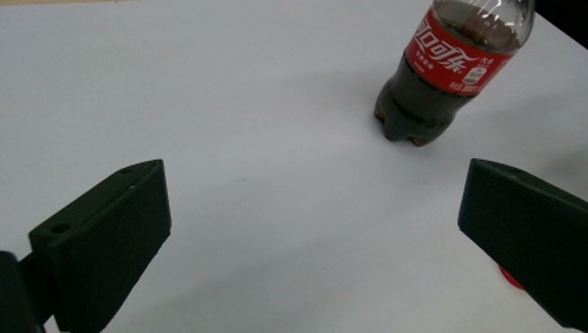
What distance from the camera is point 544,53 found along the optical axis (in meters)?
0.411

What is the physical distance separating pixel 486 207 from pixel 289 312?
126 mm

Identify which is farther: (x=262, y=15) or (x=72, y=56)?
(x=262, y=15)

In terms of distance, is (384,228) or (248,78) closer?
(384,228)

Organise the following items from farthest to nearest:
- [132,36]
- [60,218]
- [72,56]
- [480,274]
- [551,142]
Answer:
[551,142] > [132,36] > [72,56] > [480,274] > [60,218]

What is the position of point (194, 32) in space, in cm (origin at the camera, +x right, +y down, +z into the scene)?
(-9.6, -13.0, 29.0)

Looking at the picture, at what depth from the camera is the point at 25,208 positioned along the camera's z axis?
0.175m

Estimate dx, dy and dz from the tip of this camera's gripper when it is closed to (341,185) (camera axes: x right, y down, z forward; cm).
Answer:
(2.6, 0.6, 11.3)

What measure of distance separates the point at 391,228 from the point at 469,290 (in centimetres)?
6.3

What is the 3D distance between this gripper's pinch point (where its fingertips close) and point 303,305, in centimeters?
9.6

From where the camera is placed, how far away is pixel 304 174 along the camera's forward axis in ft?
0.740

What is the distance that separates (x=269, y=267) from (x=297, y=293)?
22mm

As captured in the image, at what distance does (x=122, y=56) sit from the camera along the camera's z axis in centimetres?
25.6

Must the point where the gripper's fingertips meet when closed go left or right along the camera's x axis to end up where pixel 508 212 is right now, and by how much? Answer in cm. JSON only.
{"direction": "right", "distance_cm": 4.7}

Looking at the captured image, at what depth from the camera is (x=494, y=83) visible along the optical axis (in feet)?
1.129

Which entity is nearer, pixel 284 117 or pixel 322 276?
pixel 322 276

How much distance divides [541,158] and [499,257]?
277mm

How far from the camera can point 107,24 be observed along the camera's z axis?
27.4 centimetres

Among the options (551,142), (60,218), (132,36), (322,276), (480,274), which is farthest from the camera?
(551,142)

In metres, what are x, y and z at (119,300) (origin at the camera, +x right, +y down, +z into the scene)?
(-0.041, 0.031, 0.070)

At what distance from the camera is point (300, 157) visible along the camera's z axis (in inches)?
9.16

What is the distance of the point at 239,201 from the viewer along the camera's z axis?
203 millimetres

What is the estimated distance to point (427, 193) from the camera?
238mm

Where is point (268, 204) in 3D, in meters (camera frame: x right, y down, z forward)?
(-0.018, 0.026, 0.206)

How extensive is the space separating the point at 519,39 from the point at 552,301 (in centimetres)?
17.2

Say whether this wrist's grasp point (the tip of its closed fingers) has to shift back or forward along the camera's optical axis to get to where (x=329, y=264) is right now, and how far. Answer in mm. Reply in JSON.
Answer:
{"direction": "forward", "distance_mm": 78}

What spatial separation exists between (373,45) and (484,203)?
29.3 cm
